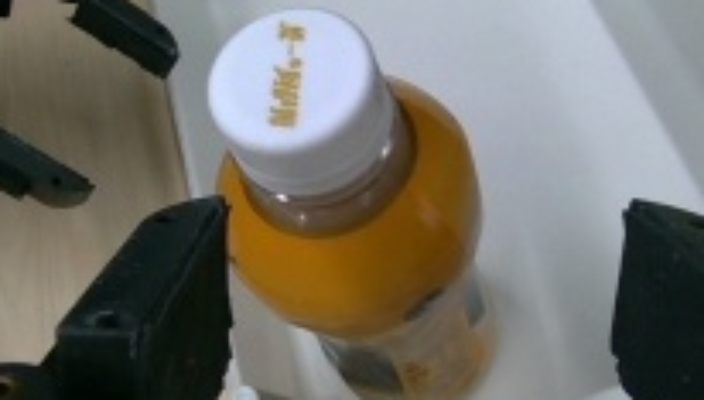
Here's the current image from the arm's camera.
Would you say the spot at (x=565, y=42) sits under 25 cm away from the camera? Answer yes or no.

No

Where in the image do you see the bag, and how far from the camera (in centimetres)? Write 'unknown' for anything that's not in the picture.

unknown

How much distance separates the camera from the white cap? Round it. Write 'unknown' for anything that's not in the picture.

12 cm

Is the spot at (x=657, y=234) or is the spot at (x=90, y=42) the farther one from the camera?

The spot at (x=90, y=42)

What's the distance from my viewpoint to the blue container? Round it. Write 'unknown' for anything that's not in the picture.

unknown

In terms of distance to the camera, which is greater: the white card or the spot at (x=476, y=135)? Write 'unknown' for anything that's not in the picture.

unknown

